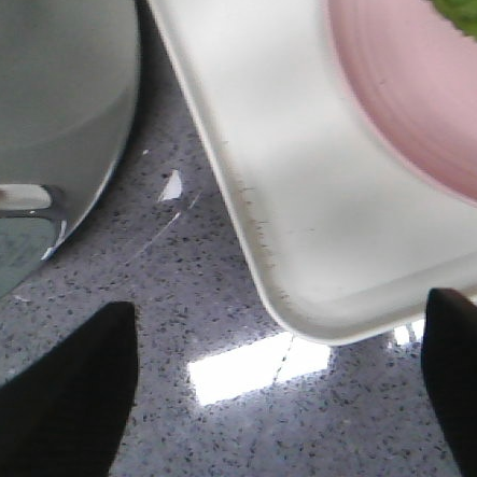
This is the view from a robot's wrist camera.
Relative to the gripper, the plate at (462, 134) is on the right.
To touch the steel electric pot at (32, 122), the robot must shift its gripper 0.083 m left, 0.028 m up and 0.082 m forward.
